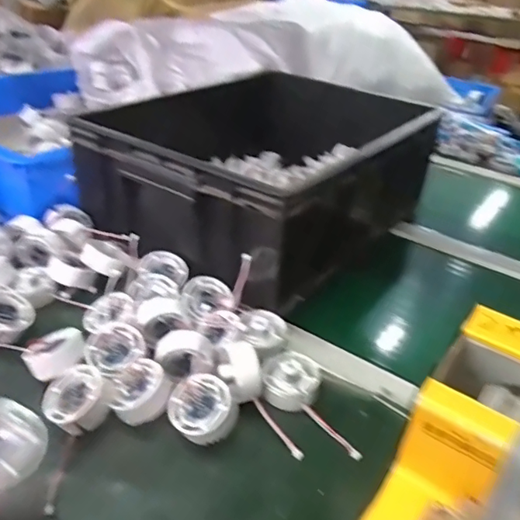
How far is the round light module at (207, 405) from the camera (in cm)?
46.4
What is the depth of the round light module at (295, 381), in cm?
50.2
